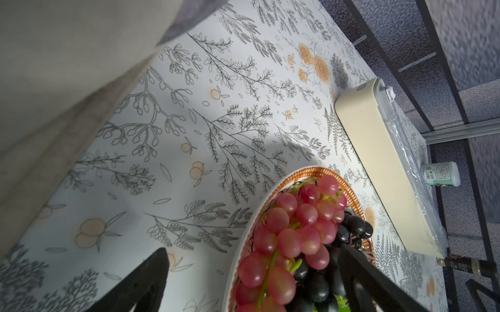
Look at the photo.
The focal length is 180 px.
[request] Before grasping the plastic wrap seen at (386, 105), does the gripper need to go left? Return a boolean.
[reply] False
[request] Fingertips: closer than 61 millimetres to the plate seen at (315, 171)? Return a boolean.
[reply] False
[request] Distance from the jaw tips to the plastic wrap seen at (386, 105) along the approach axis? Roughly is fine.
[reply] 0.19 metres.
